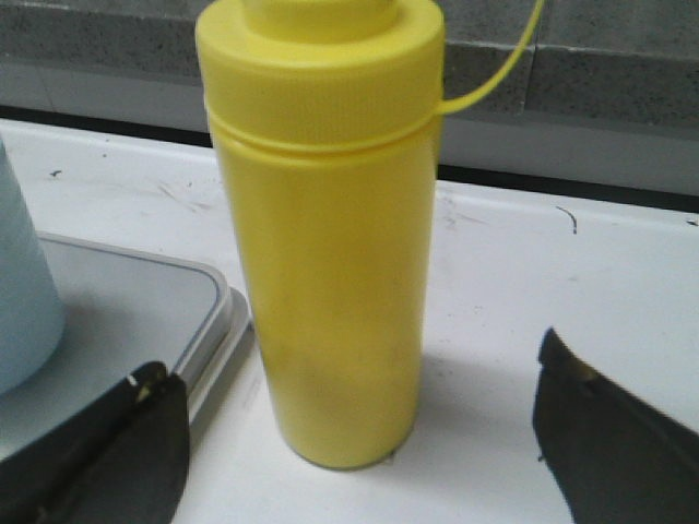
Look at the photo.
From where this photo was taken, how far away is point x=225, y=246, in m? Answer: 0.322m.
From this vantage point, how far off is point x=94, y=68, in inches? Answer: 15.6in.
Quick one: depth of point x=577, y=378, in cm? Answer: 9.7cm.
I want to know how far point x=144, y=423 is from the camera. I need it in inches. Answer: 3.8in.
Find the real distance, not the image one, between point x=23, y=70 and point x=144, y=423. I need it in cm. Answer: 42.7cm.
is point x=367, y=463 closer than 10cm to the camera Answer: No.
